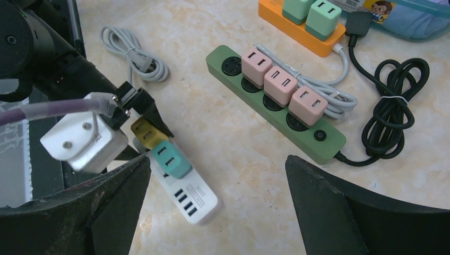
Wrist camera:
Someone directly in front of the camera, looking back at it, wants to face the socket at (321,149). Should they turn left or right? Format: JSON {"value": "left"}
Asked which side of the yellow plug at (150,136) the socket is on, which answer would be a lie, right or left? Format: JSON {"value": "left"}
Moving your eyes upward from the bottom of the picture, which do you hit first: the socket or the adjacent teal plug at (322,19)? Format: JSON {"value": "the socket"}
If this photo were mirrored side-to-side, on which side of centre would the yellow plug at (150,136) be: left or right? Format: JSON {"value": "right"}
